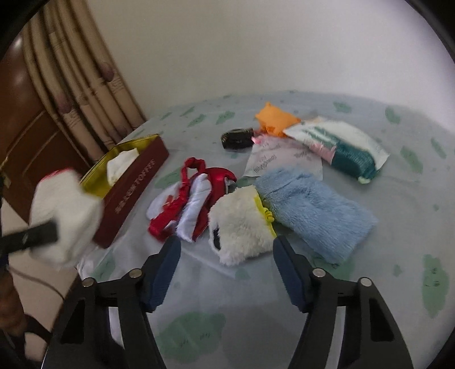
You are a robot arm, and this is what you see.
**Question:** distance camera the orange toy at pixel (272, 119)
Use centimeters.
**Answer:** Looks like 25.4 cm.

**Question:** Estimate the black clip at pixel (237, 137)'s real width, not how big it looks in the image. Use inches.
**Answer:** It measures about 2.1 in.

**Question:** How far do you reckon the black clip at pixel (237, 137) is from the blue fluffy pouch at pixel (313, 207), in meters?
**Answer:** I'd say 0.183 m.

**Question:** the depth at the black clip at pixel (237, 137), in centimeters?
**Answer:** Somewhere near 27.7 cm.

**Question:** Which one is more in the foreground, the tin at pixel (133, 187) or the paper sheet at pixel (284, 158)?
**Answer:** Looks like the paper sheet.

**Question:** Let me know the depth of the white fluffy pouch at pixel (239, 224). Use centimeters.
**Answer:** That's 13.9 cm.

